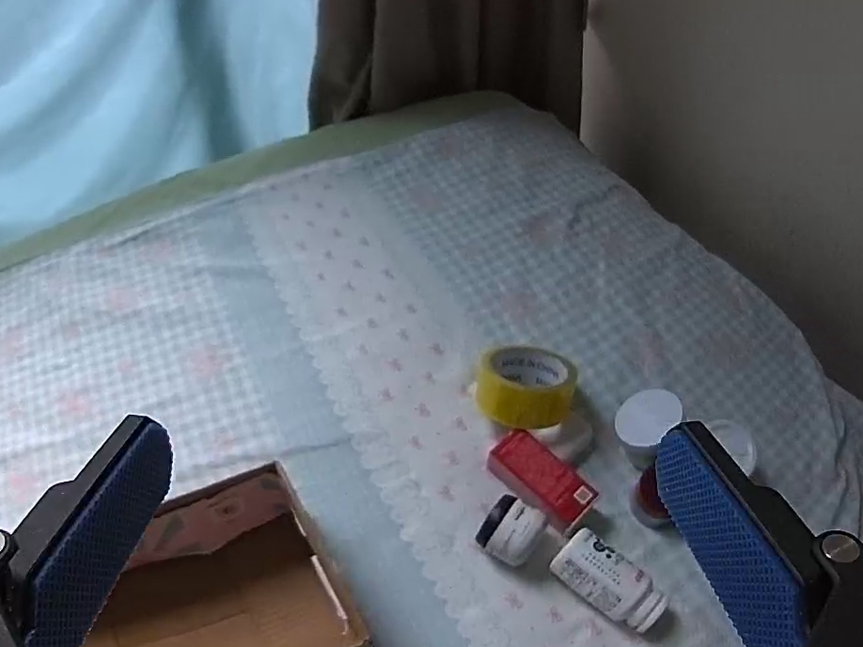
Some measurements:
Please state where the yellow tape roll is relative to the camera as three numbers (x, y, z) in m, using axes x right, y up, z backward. [0.098, -0.114, -0.513]
